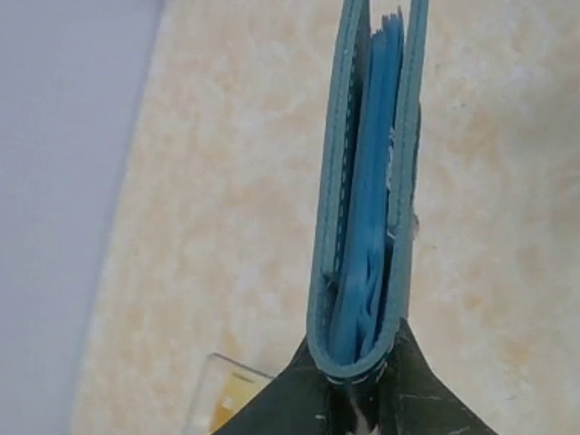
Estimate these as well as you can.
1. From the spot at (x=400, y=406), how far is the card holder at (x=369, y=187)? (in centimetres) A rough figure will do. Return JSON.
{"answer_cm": 3}
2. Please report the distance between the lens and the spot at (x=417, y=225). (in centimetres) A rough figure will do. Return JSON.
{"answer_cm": 49}
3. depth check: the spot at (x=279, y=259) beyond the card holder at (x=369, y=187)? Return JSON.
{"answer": true}
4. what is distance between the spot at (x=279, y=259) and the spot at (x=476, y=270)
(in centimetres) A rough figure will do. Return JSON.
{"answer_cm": 20}
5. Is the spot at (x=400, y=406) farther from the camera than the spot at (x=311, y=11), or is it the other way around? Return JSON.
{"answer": "spot at (x=311, y=11)"}
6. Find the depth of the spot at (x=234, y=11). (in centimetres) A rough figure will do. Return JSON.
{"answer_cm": 80}
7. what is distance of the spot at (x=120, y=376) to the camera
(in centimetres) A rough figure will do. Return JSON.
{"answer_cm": 70}
